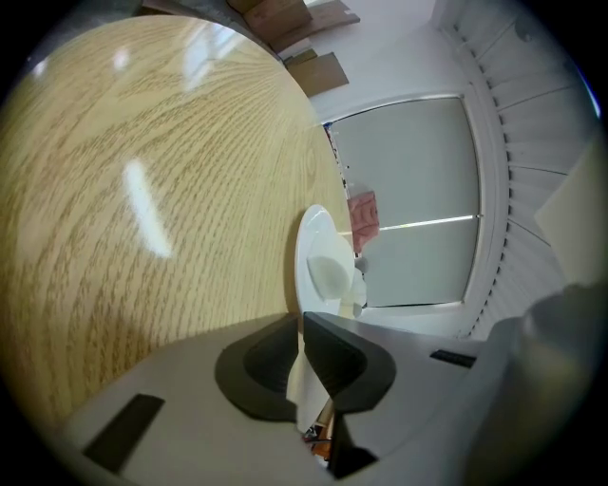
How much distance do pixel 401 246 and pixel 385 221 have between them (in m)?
0.473

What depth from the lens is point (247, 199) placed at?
0.272 feet

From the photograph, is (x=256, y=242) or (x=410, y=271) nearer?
(x=256, y=242)

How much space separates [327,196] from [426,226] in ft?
7.450

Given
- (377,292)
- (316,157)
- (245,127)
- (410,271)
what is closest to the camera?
(245,127)

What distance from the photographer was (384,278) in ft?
7.241

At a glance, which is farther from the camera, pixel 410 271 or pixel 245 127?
pixel 410 271

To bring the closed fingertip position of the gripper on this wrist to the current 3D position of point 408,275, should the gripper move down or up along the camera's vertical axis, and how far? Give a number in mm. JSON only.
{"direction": "down", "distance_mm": 481}

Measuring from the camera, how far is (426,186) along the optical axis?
148.8 cm

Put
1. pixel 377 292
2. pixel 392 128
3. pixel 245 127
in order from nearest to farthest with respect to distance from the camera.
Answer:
pixel 245 127 < pixel 392 128 < pixel 377 292

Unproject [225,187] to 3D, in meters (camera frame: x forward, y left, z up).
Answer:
(0.069, 0.040, 0.030)

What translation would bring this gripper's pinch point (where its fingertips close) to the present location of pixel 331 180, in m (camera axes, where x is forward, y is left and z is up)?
(0.176, -0.055, 0.187)

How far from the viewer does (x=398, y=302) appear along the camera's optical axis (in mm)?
2264

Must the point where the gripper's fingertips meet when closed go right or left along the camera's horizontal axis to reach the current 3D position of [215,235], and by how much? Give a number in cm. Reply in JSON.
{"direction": "left", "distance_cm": 4.9}

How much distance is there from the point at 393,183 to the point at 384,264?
4.075 feet

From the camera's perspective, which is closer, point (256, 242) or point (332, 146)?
point (256, 242)

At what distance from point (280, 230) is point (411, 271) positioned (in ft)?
8.716

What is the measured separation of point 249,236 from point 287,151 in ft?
0.345

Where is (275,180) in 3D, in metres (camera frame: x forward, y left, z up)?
(0.109, 0.021, 0.051)

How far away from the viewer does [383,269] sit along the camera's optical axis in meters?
2.154

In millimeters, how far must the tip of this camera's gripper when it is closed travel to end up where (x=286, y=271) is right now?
37

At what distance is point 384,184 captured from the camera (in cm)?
170.6

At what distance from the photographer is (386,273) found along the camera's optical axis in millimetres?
2164

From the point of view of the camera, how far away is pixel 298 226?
0.143 m

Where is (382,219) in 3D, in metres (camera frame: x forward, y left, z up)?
(1.897, -1.174, 0.347)

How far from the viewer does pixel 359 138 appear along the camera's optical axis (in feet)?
5.176

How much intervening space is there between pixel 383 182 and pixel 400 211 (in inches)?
18.44
